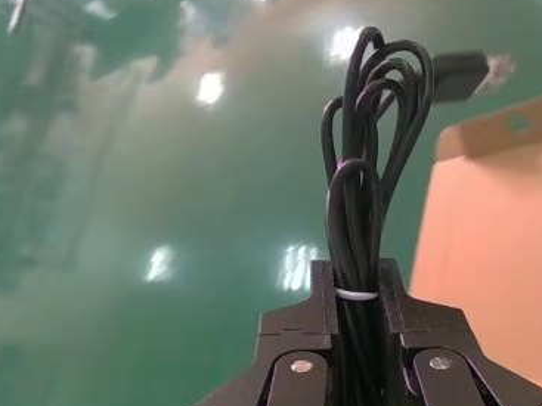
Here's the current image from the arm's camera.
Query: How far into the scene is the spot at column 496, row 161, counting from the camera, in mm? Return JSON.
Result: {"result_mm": 598}
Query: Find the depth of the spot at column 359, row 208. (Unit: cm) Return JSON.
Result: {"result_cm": 15.1}
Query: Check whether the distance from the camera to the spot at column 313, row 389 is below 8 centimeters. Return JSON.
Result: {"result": false}
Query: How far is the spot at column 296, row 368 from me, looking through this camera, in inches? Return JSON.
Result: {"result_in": 4.5}
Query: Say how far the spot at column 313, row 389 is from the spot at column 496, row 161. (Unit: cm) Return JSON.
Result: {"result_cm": 53.6}
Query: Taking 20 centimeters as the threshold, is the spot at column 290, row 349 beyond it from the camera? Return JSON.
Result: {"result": false}
